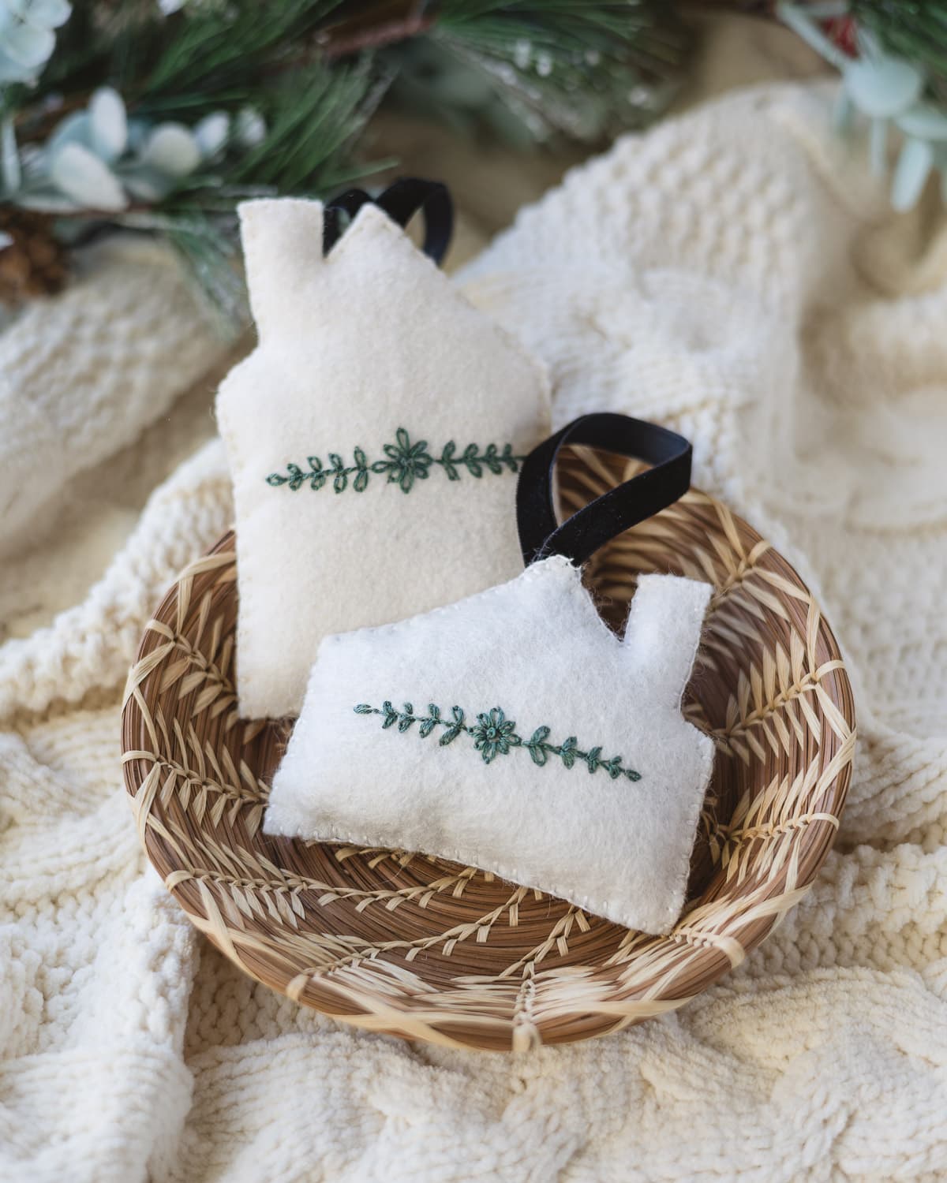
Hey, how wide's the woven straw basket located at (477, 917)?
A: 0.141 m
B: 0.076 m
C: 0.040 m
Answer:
A
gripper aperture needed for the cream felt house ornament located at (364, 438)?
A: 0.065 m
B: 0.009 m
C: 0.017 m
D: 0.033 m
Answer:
A
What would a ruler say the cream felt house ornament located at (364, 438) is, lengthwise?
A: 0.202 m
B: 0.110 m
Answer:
B
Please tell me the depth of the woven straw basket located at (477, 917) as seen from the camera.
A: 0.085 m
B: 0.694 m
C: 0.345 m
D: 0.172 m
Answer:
C
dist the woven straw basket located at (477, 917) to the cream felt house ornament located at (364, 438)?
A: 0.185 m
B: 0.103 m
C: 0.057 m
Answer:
B
